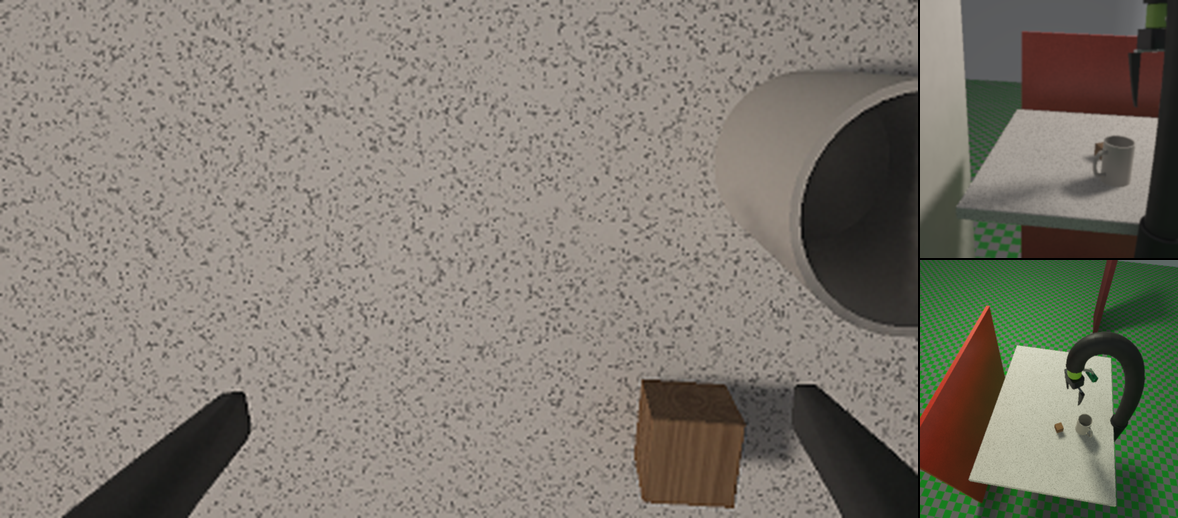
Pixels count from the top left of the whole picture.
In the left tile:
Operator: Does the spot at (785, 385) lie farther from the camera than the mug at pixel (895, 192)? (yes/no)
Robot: yes
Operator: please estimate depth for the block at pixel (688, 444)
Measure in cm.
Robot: The camera is 27.7 cm from the block at pixel (688, 444).
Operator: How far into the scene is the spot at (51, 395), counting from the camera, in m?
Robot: About 0.348 m from the camera.
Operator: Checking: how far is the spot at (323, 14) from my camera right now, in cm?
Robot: It's about 28.8 cm away.
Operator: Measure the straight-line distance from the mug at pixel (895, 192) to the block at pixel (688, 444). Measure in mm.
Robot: Estimated: 126 mm.
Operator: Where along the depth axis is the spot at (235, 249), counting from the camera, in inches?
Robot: The camera is 12.5 in from the spot at (235, 249).
